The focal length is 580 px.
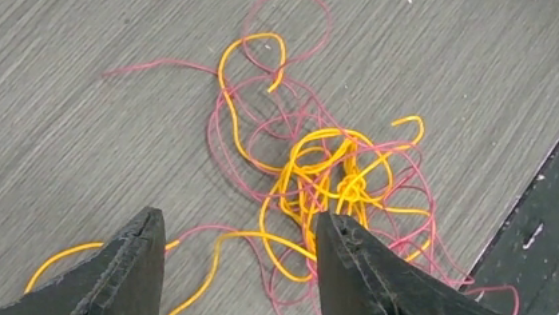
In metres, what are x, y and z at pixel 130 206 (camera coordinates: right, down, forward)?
(-0.077, 0.025, 0.294)

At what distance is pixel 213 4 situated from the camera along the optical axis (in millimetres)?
319

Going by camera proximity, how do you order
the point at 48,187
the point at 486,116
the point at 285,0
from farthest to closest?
the point at 486,116
the point at 285,0
the point at 48,187

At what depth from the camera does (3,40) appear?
288mm

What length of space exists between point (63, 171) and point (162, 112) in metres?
0.059

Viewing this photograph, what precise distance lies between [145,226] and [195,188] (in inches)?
7.08

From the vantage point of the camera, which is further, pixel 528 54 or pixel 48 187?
pixel 528 54

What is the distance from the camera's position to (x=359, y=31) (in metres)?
0.339

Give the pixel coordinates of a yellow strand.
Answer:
(193, 295)

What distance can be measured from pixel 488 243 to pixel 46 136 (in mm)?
253

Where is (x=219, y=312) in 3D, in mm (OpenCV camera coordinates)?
(-31, 80, 298)

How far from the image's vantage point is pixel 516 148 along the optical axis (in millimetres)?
355

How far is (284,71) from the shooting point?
0.325 meters

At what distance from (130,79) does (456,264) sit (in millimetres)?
210

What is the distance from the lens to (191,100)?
0.309m

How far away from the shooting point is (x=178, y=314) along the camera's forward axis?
0.961 ft

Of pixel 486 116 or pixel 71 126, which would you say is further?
pixel 486 116

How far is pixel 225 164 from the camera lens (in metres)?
0.309
